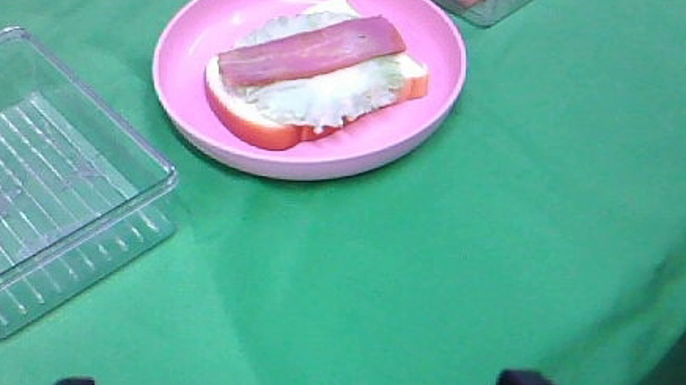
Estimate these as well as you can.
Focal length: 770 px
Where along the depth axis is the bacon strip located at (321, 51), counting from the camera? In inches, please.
20.6 in.
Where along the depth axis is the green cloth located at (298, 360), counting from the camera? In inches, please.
16.0 in.
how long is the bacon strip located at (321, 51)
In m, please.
0.126 m.
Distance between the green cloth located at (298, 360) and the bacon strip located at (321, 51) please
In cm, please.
22.3 cm.
